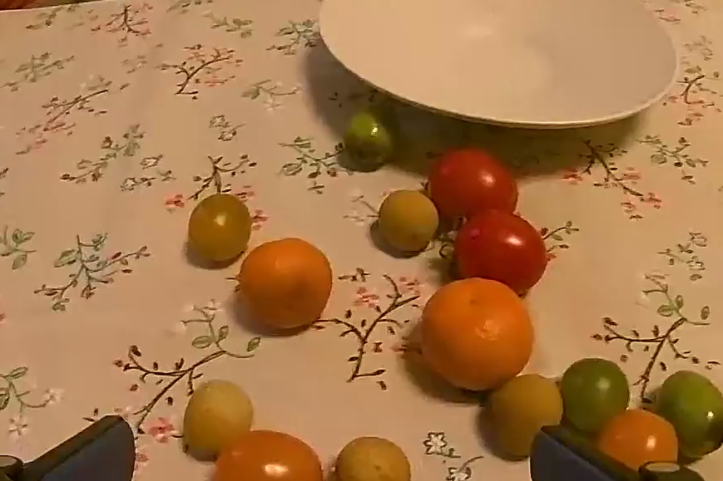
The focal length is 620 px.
Measuring x from the photo's centre, increasing to the right, is the orange fruit seen at (477,336)'s horizontal error positive or negative?

Positive

Which of the orange fruit seen at (477,336) or the orange-yellow tomato seen at (269,475) would a wiper moving downward from the image's top border reach sooner?

The orange fruit

If the orange fruit seen at (477,336) is towed to the right on screen, is it being pulled toward the orange-yellow tomato seen at (269,475)?

No

